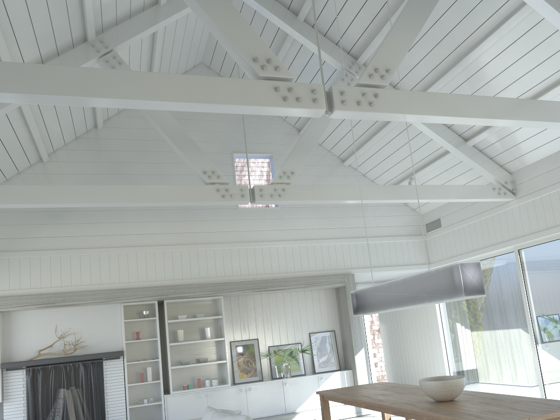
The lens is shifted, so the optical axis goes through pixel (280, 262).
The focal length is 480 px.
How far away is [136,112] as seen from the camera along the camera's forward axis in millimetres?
7922

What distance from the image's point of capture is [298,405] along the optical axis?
794cm

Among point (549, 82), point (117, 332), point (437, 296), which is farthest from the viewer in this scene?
point (117, 332)

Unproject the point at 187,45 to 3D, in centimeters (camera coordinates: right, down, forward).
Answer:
(-145, -339, 752)

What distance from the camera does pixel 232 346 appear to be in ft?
26.4

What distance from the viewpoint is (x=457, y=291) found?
377cm

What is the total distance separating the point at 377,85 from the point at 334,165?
5.07 metres

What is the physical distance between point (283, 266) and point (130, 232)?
2.54 m

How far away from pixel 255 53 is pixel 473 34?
3292mm

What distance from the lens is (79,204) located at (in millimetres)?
5216

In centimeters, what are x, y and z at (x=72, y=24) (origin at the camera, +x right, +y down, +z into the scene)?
(-223, -256, 518)

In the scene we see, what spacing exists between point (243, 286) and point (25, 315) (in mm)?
3224

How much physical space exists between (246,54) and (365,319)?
9248 mm

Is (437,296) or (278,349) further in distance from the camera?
(278,349)

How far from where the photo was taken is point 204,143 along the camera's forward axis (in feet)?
26.9

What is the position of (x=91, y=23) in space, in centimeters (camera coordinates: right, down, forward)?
(-206, -261, 525)

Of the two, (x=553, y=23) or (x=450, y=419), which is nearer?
(x=450, y=419)

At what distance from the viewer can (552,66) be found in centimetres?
539

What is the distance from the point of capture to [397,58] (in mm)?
3913

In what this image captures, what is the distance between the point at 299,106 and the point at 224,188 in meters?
2.33

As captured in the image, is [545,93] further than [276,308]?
No

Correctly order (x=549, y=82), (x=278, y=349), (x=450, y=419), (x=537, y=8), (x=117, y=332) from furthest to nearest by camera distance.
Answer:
(x=278, y=349), (x=117, y=332), (x=549, y=82), (x=537, y=8), (x=450, y=419)

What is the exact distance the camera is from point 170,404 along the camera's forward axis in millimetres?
7338
